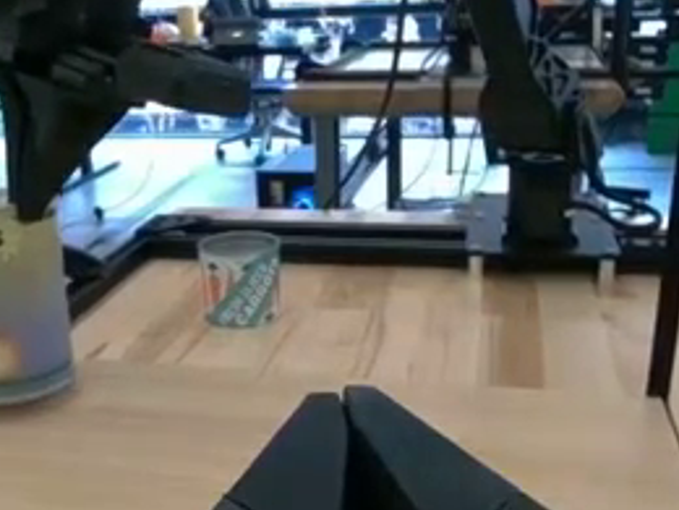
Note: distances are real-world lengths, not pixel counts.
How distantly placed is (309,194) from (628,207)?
191.4 centimetres

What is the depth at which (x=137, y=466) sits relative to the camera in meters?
0.373

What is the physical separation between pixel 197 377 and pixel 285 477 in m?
0.389

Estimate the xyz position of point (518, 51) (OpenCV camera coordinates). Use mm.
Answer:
(131, -151, 650)

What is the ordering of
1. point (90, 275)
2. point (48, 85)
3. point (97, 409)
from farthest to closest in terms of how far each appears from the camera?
1. point (90, 275)
2. point (97, 409)
3. point (48, 85)

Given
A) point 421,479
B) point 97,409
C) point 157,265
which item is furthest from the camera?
point 157,265

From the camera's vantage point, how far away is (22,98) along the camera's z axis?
371 millimetres

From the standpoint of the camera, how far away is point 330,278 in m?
0.747

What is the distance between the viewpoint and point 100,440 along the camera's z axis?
0.395m

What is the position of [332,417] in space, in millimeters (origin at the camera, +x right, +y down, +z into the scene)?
(-1, 19, 96)

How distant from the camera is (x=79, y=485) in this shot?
0.359 meters

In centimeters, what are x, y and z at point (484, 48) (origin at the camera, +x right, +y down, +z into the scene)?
(10.7, -15.5, 65.5)

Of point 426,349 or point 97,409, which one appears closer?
point 97,409

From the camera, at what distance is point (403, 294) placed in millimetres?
709

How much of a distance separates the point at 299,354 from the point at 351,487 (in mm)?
512

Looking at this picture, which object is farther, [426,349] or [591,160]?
[591,160]

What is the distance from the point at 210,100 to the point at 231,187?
3.333m

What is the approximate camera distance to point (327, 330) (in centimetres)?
63.7

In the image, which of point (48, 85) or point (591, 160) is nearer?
point (48, 85)

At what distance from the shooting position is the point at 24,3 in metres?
0.329

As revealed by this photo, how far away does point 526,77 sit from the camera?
0.664 m

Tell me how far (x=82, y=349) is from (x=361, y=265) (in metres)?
0.275

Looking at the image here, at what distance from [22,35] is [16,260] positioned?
0.353ft
